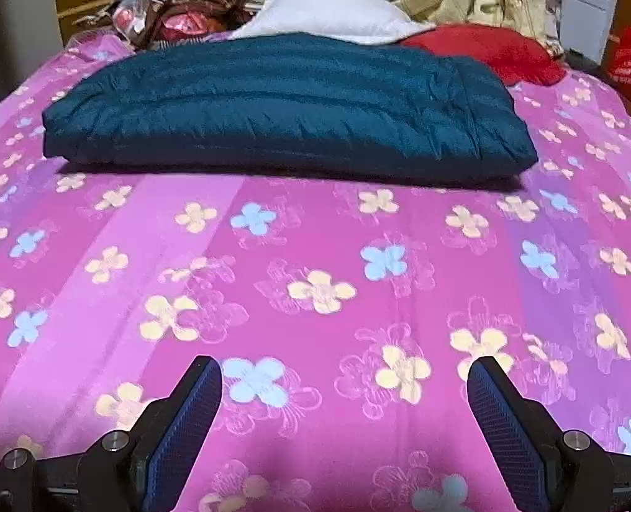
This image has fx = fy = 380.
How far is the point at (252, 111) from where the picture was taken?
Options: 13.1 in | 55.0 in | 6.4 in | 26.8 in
13.1 in
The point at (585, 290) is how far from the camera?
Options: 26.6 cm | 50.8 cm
26.6 cm
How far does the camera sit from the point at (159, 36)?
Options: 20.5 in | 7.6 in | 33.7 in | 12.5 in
33.7 in
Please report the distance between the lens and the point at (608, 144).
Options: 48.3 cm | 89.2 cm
48.3 cm
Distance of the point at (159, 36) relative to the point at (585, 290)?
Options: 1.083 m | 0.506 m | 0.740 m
1.083 m
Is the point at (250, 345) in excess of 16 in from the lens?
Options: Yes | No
No
